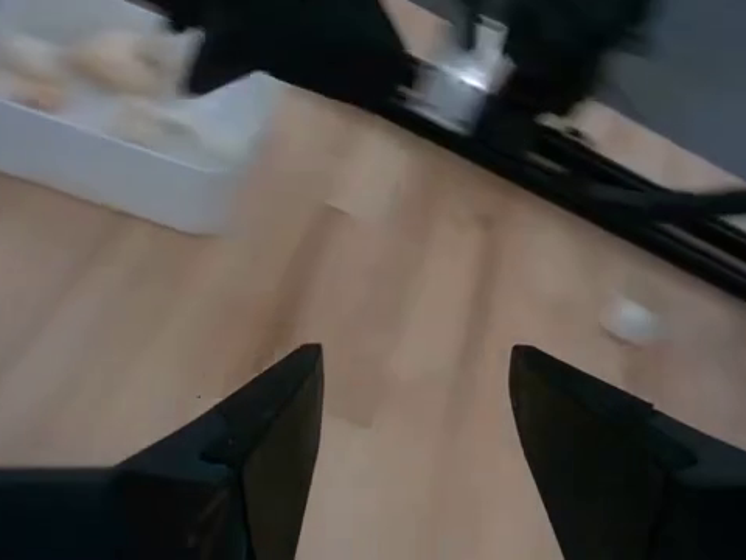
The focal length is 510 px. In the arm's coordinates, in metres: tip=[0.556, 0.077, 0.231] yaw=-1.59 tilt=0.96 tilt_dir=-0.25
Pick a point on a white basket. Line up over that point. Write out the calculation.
White basket: at (55, 150)
Spot straight below the gripper: (280, 519)
Gap right in the image ≈ -0.157 m
Gap up in the image ≈ 0.176 m
Image right, in the arm's axes = (cos(yaw), sin(yaw)) = (cos(-1.59), sin(-1.59)) = (-0.019, -1.000)
Image up, in the arm's axes = (-sin(yaw), cos(yaw)) = (1.000, -0.019)
Move = gap right · image right + gap up · image up = -0.157 · (-0.019, -1.000) + 0.176 · (1.000, -0.019) = (0.179, 0.154) m
Target = tip + move = (0.556, 0.077) + (0.179, 0.154) = (0.735, 0.231) m
Distance to move = √(0.179² + 0.154²) = 0.236 m
Lined up already (within 0.02 m)? 0.236 ≥ 0.02, so no
